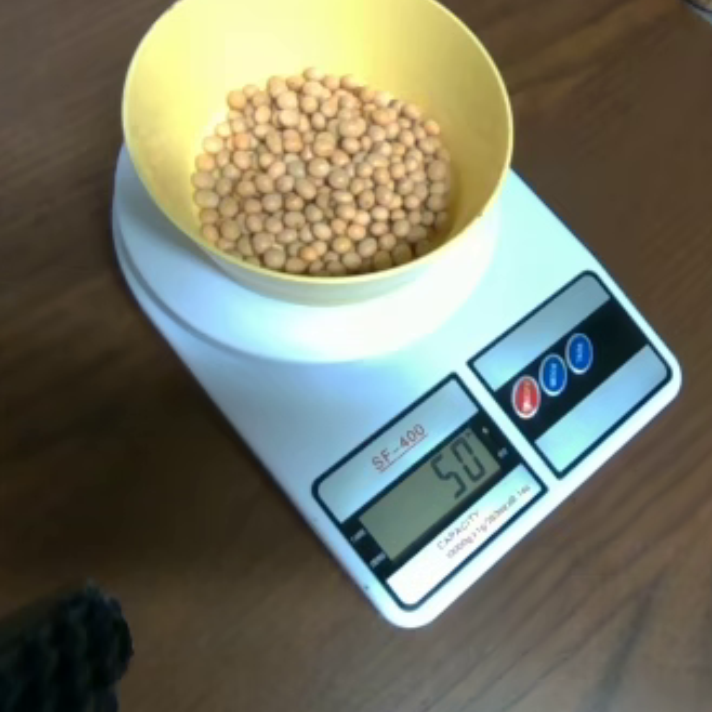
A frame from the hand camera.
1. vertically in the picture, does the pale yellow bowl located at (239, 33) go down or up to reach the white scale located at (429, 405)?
Down
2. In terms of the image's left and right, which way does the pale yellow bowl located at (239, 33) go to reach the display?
Right
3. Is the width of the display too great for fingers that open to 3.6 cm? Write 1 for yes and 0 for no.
0
